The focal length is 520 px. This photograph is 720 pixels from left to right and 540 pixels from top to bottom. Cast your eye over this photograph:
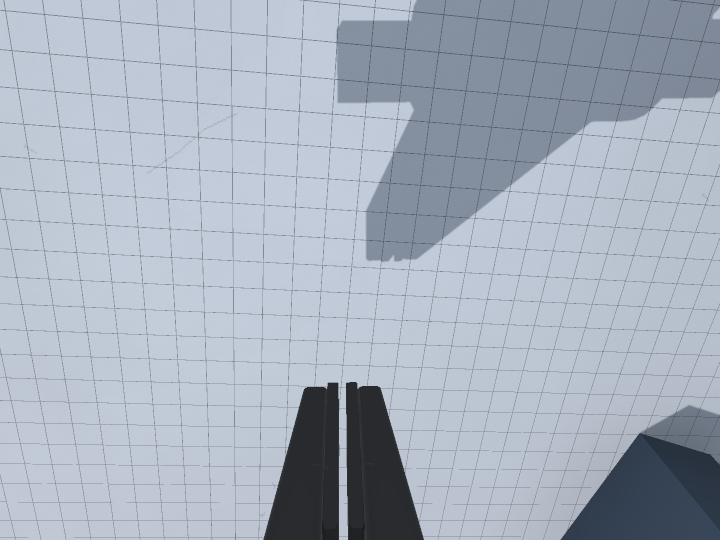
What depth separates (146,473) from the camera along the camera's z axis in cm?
18.2

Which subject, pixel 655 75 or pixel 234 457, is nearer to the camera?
pixel 655 75

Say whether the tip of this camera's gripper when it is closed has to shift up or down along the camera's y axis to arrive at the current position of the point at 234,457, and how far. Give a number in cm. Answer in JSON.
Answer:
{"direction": "down", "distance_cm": 3.6}

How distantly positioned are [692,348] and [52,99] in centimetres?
20.8

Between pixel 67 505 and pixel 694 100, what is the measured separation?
23.9cm

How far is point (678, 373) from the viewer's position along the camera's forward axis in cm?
18.2

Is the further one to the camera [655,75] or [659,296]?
[659,296]

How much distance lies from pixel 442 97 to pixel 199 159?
0.220 feet

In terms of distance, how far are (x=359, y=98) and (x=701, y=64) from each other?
0.092 metres

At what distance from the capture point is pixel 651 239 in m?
0.160

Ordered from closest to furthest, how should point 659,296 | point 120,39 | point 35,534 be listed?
point 120,39
point 659,296
point 35,534

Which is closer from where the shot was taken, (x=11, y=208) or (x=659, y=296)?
(x=11, y=208)

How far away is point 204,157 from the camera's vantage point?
14.0 cm

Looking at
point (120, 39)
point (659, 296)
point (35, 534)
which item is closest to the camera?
point (120, 39)

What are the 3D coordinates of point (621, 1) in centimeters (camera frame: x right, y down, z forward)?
(6.6, -6.8, 13.2)

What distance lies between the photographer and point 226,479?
0.609ft

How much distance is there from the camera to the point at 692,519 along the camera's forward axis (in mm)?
162

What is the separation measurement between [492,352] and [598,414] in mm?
50

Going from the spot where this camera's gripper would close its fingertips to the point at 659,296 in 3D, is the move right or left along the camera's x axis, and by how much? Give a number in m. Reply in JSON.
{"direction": "right", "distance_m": 0.100}

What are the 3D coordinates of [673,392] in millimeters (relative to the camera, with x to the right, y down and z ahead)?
(111, 43, 185)

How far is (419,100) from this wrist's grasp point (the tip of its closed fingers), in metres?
0.083

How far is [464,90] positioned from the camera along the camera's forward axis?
13.8 centimetres

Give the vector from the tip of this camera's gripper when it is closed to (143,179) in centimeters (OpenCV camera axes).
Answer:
(-5.5, -5.4, 3.4)

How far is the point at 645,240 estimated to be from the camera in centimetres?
16.0

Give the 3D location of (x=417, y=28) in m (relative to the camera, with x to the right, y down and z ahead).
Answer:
(0.014, -0.061, 0.131)

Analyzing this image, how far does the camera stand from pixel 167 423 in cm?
17.4

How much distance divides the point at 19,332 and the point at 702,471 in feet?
0.754
